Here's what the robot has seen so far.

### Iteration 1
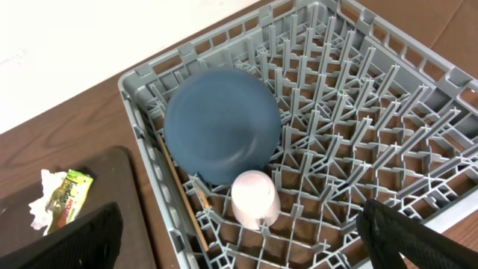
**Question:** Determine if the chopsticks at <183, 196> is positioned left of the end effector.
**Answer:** Yep.

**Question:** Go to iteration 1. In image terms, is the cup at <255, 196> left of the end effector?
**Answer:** Nope.


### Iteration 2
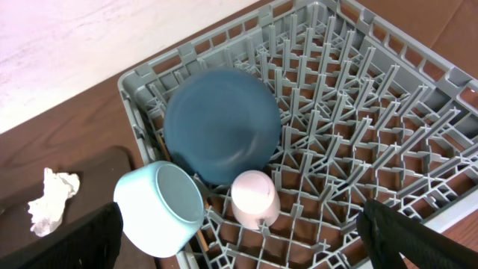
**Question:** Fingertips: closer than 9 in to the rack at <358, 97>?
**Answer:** Nope.


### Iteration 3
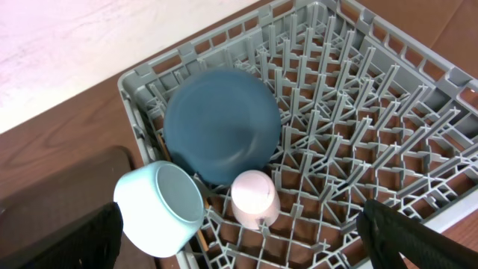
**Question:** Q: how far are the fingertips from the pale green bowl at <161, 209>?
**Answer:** That's about 7.4 in.

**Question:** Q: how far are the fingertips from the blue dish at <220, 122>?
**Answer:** Something like 10.7 in.

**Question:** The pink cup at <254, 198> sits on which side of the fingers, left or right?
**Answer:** Going by the photo, right.


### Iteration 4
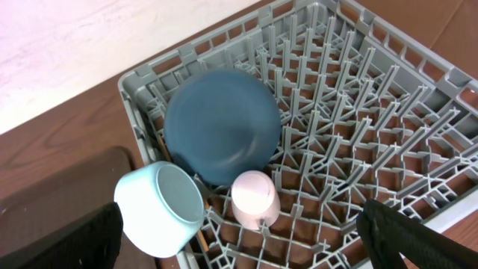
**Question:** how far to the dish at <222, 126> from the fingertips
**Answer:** Around 10.6 in to the dish at <222, 126>.

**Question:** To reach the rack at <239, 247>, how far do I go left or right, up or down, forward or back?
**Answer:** Approximately 0.1 in to the right, 9.7 in down and 7.8 in forward.

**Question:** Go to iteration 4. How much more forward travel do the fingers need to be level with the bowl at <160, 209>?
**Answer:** 5.1 in ahead.

